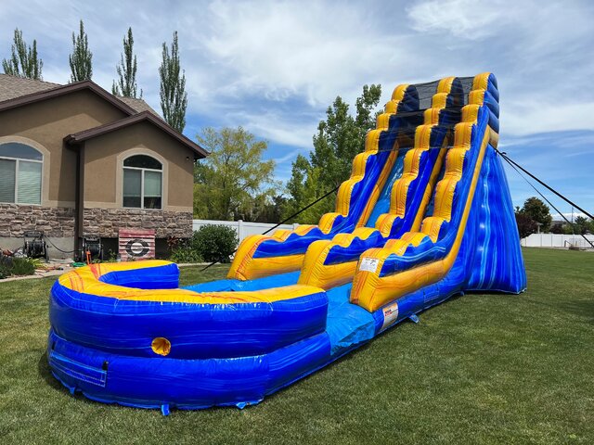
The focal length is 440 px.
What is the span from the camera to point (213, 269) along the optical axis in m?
10.8

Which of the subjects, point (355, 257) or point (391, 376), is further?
point (355, 257)

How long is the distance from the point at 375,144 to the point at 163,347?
7353mm

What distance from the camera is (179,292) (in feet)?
11.1

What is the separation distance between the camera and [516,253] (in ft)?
26.9

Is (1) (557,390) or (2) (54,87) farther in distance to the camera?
(2) (54,87)

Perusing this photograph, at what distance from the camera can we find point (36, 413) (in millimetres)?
3055

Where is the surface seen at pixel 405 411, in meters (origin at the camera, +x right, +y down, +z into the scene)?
(0.80, 1.39, 3.25)

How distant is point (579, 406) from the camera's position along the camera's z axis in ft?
11.1

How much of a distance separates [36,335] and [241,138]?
25676 mm

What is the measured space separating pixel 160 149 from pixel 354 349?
1038 cm

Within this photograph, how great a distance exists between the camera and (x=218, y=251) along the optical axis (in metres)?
12.8

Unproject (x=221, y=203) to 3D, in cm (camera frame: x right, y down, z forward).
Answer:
(-510, -128, 2975)

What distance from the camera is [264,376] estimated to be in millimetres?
3285

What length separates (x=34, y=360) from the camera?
13.6 feet

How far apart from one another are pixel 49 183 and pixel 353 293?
1029 centimetres

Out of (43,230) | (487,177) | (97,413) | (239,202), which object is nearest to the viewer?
(97,413)

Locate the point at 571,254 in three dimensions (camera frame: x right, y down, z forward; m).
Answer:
(16.08, 1.88, 25.88)

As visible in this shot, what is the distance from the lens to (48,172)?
1199 cm

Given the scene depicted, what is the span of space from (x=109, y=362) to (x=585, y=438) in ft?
10.7

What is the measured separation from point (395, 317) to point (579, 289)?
20.0 ft

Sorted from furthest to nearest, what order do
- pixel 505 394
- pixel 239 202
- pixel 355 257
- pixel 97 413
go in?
pixel 239 202
pixel 355 257
pixel 505 394
pixel 97 413

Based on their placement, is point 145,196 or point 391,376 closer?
point 391,376
